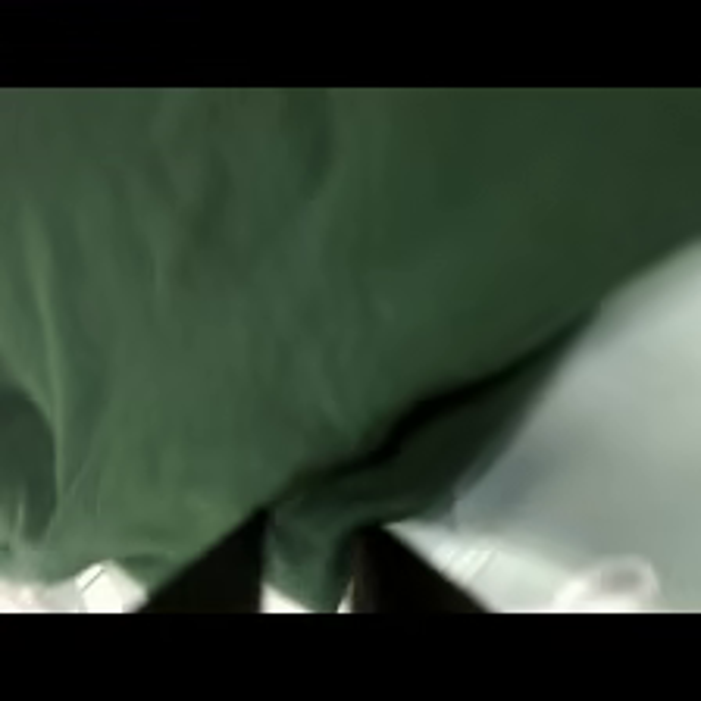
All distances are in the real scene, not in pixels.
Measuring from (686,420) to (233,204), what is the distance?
0.087 meters

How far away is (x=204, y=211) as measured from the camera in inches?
5.66

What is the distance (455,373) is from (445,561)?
4.7cm

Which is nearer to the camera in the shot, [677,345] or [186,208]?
[677,345]

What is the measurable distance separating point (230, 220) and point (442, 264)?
0.149ft

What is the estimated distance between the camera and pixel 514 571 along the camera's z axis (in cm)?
14.4

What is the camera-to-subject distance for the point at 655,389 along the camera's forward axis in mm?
102

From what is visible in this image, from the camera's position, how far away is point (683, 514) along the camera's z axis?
0.353 ft

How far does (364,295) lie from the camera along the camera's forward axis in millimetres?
130

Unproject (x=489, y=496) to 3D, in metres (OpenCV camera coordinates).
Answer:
(0.035, 0.020, 0.137)

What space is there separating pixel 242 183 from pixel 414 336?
4.4 centimetres

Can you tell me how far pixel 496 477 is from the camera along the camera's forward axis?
0.134 meters

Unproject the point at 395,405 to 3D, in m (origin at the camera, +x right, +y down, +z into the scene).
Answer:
(0.017, 0.003, 0.137)

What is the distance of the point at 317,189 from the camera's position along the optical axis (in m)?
0.125

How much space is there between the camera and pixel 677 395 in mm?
100

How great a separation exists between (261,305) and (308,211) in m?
0.025

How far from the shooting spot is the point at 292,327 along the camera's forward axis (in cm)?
14.5

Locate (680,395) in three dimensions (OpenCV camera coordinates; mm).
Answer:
(52, 1, 100)

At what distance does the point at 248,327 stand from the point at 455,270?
1.98 inches
